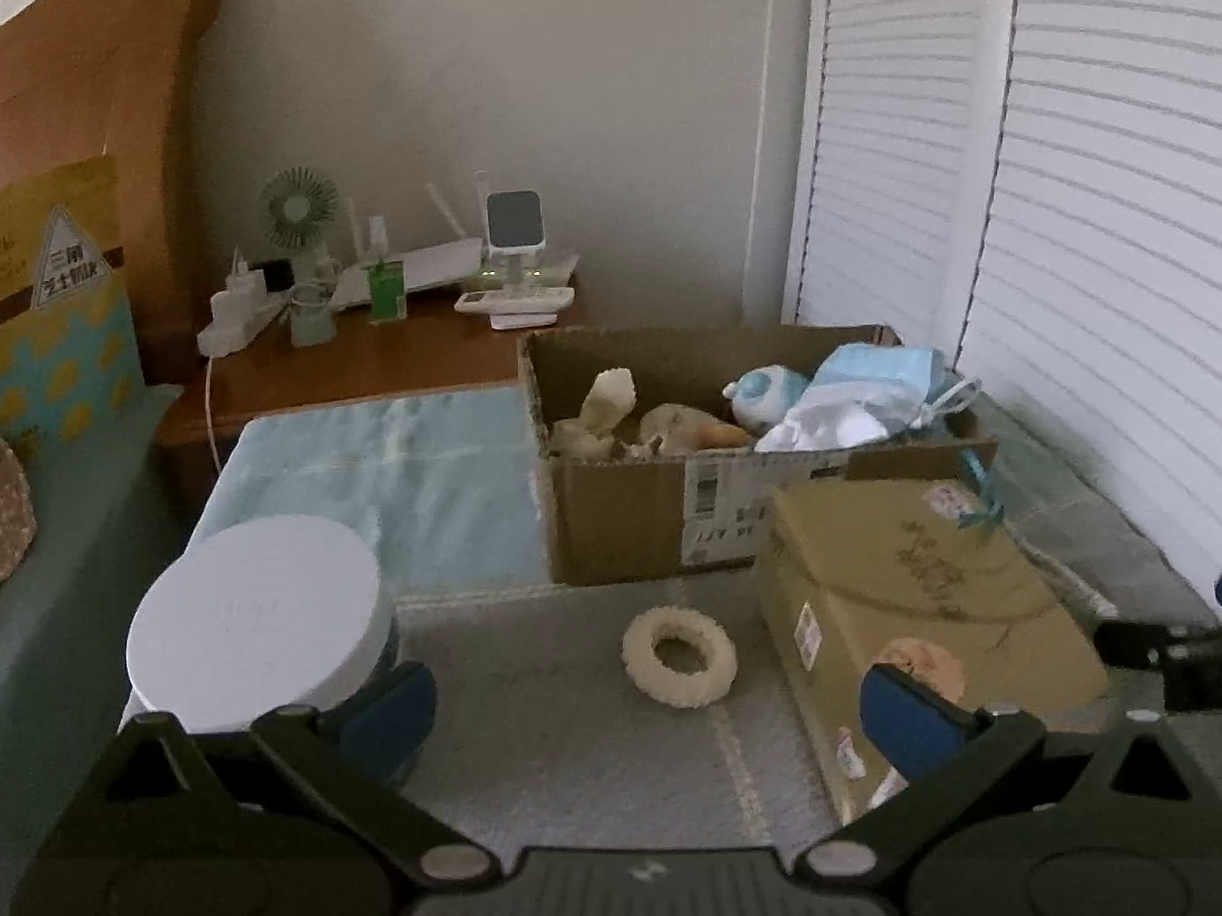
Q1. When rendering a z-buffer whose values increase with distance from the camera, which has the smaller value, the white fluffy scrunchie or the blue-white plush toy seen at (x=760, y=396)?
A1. The white fluffy scrunchie.

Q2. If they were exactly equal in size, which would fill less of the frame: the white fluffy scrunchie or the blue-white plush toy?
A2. The blue-white plush toy.

